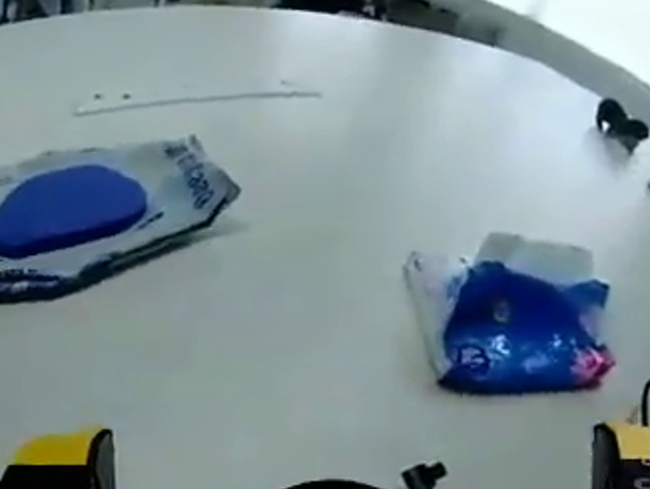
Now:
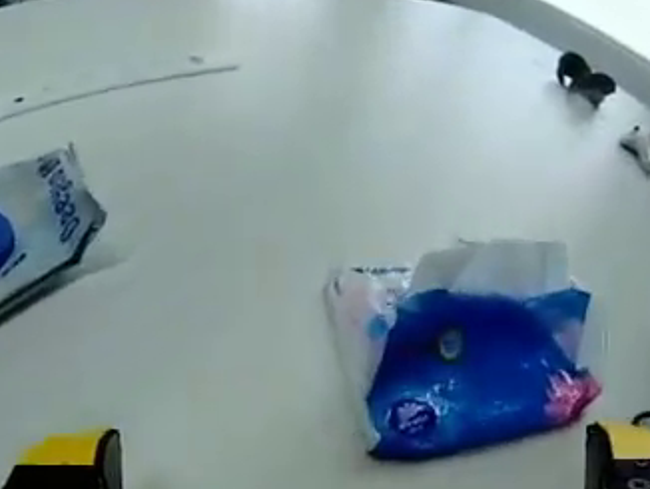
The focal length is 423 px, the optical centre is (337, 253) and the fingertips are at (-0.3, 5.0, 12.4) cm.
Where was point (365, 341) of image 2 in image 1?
[441, 298]
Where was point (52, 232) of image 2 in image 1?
[186, 200]
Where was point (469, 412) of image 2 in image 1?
[514, 364]
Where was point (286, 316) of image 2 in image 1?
[376, 281]
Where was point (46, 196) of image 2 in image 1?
[177, 173]
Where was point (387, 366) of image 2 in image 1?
[456, 316]
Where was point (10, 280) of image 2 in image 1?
[148, 232]
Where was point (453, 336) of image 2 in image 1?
[504, 305]
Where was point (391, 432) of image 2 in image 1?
[458, 364]
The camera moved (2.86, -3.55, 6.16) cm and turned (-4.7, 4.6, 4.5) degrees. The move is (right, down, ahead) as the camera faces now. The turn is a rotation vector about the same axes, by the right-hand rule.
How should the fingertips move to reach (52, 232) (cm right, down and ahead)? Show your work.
Same point in image 1: (186, 200)
Lens distortion: too large to triangulate
Estimated depth ≈ 18.9 cm
Right of the camera ≈ -15.3 cm
Down from the camera ≈ -1.1 cm
Offset = (right, down, depth) - fingertips = (-15.3, -1.1, 18.9) - (-0.3, 5.0, 12.4) = (-15.0, -6.1, 6.5) cm
Would the fingertips close on that exact spot? no
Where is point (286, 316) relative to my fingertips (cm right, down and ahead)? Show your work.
Same point in image 1: (376, 281)
Lens distortion: small
With the camera's turn undone = (376, 281) rotated by (4.7, -4.6, -4.5) degrees = (343, 244)
Parallax in y = 244 - 316 = -72 px
Pixels from centre = 244 - 253 = -9 px
Depth = (focal length · move down - pixels from centre · move ahead) / parallax = (423 · (-3.55) - (-9) · 6.16) / (-72) = (-1501.65 - (-55.44)) / (-72) = -1446.21 / (-72) = 20.1 cm
Right of the camera = (x - centre x) · depth / focal length = (286 - 337) · 20.1 / 423 = -2.4 cm
Down from the camera = (y - centre y) · depth / focal length = (316 - 253) · 20.1 / 423 = 3.0 cm
Offset = (right, down, depth) - fingertips = (-2.4, 3.0, 20.1) - (-0.3, 5.0, 12.4) = (-2.1, -2.0, 7.7) cm
Would the fingertips close on that exact spot? no
